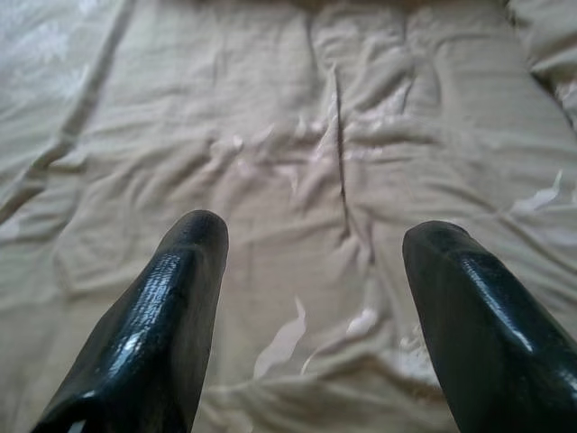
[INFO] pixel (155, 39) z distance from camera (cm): 50.4
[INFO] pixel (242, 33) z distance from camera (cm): 51.0
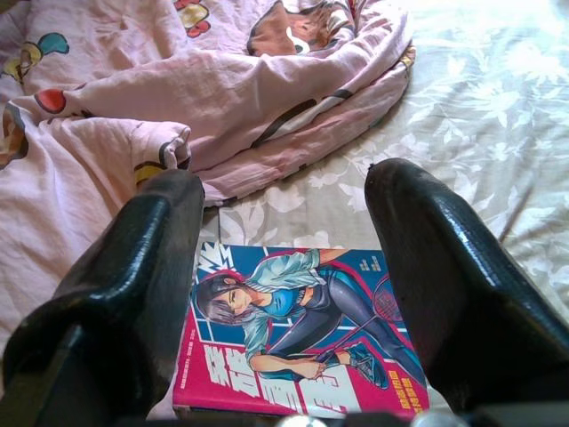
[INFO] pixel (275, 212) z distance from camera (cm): 40.4
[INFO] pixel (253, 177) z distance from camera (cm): 40.9
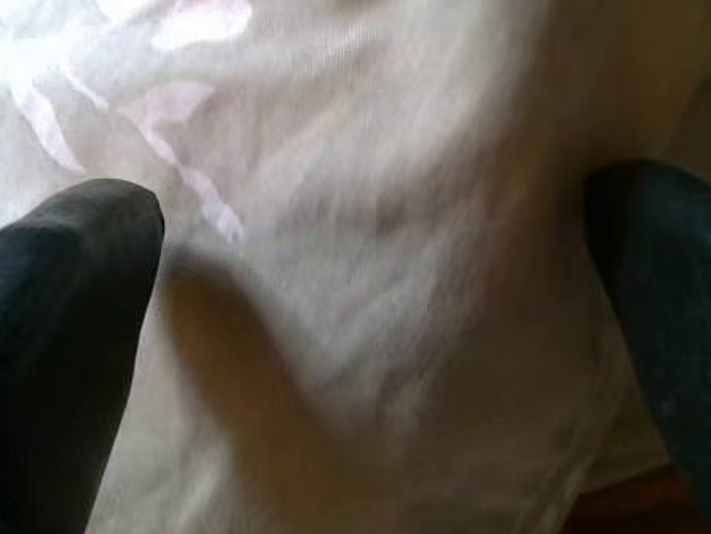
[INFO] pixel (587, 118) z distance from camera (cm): 9.4
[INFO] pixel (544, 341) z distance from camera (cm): 10.5
